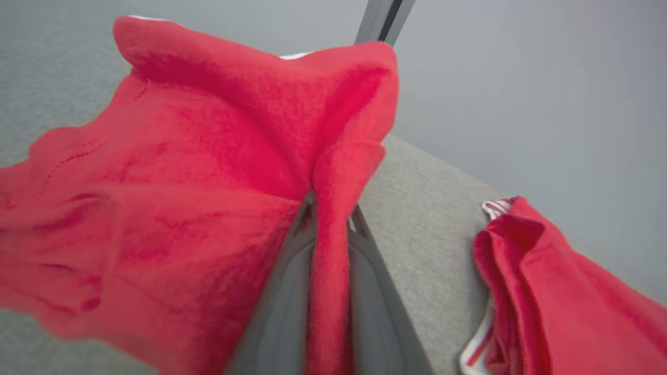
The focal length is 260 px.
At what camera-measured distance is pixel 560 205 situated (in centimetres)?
48.9

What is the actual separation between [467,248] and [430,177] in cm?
6.9

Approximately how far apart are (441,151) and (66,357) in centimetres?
54.9

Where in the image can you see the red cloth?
[542,297]

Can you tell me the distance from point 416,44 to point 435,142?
0.622 ft

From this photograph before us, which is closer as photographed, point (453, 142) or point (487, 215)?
point (487, 215)

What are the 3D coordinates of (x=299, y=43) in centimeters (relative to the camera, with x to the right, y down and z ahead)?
(-5.8, -25.4, 45.5)

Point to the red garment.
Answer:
[329,208]

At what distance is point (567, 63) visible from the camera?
33.3 centimetres

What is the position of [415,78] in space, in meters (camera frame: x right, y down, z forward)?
(0.143, -0.182, 0.432)

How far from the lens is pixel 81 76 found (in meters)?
0.166

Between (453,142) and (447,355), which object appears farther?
(453,142)

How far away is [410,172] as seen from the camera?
8.79 inches

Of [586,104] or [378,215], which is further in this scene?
[586,104]

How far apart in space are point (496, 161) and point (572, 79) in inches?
6.85

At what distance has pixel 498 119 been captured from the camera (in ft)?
1.392

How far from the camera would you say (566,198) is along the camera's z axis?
473 millimetres

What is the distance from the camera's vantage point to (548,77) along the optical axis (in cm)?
35.4

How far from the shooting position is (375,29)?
1.313ft
